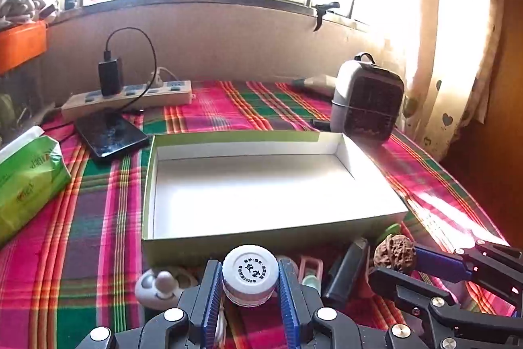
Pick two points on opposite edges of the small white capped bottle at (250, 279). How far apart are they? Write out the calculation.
Actual span ≈ 3.1 cm
Edges: (250, 244), (250, 307)
Span in pixels = 307 − 244 = 63 px
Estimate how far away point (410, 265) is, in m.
0.12
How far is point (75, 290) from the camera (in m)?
0.15
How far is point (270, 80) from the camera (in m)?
0.59
